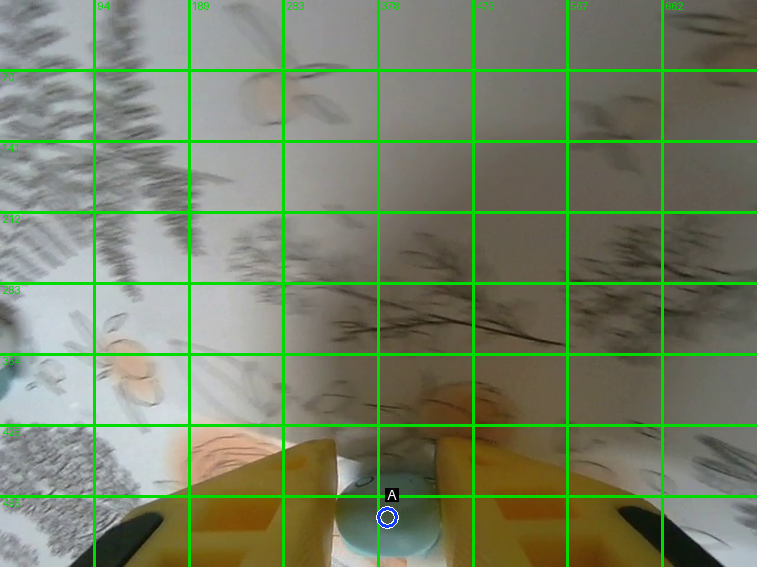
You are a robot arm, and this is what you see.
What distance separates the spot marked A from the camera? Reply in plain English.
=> The camera is 91 millimeters from the spot marked A.
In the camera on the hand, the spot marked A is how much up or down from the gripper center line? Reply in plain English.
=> Estimate: 9 millimeters down.
